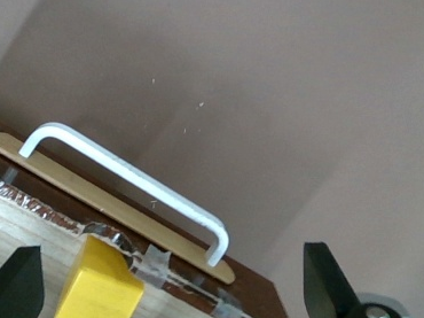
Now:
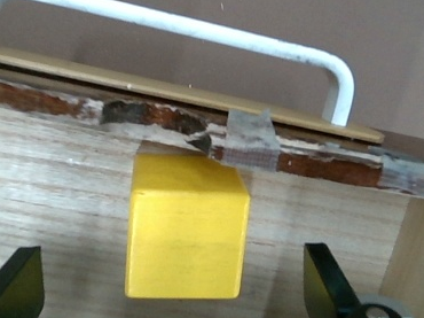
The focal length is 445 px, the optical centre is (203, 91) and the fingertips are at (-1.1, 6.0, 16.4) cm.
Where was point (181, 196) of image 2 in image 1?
[106, 278]
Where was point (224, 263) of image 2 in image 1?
out of view
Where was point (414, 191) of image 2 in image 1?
out of view
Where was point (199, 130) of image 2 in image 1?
[130, 251]
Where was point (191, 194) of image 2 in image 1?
[112, 279]
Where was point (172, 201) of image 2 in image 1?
[100, 279]
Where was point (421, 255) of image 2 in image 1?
out of view
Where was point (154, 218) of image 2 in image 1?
[86, 285]
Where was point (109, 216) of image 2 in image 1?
[58, 261]
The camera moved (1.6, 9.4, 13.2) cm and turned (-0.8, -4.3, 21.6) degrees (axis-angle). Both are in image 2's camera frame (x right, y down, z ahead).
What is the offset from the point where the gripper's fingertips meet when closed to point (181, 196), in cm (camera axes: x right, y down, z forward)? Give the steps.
Match in image 1: (106, 278)
Lens distortion: small
Corrected for the turn = (106, 278) rotated by (0.8, 4.3, -21.6) degrees = (213, 286)
Disparity in y = 286 − 196 = 90 px
Pixels from centre = 286 − 91 = 195 px
Depth = (focal length × move down − pixels from centre × move ahead) / disparity = (445 × 9.4 − 195 × 13.2) / 90 = (4183 − 2574) / 90 = 1609 / 90 = 17.9 cm
Right of the camera = (x − centre x) × depth / focal length = (181 − 203) × 17.9 / 445 = -0.9 cm
Down from the camera = (y − centre y) × depth / focal length = (196 − 91) × 17.9 / 445 = 4.2 cm
From the fingertips = (right, down, depth) − fingertips = (-0.9, 4.2, 17.9) − (-1.1, 6.0, 16.4) = (0.2, -1.8, 1.5) cm
Would the fingertips close on that exact spot? no
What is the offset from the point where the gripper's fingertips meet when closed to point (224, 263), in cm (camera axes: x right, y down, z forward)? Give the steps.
Match in image 1: out of view, so can't triangulate
Depth by eye ≈ 18.3 cm
Right of the camera = (x − centre x) × depth / focal length = (224 − 203) × 18.3 / 445 = 0.9 cm
Down from the camera = (y − centre y) × depth / focal length = (263 − 91) × 18.3 / 445 = 7.1 cm
From the fingertips = (right, down, depth) − fingertips = (0.9, 7.1, 18.3) − (-1.1, 6.0, 16.4) = (2.0, 1.1, 1.9) cm
Would the fingertips close on that exact spot? no
